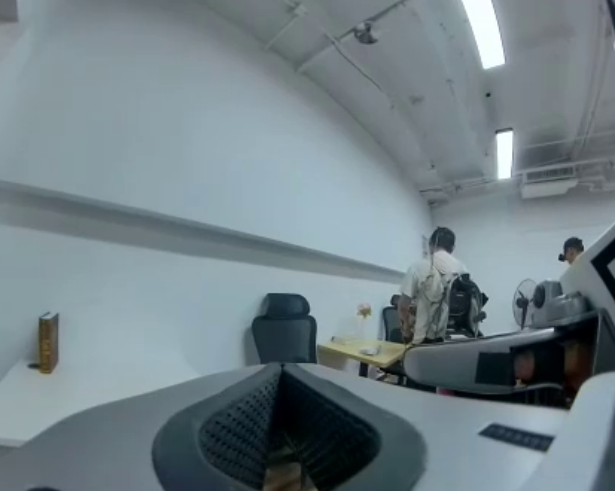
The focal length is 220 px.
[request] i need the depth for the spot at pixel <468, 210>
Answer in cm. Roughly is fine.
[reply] It's about 375 cm away.
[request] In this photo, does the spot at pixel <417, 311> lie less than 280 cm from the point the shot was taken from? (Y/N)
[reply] Y
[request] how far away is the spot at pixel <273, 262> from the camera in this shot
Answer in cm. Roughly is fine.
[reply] Roughly 149 cm.
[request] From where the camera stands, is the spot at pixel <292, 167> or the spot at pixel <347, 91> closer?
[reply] The spot at pixel <292, 167>, I think.
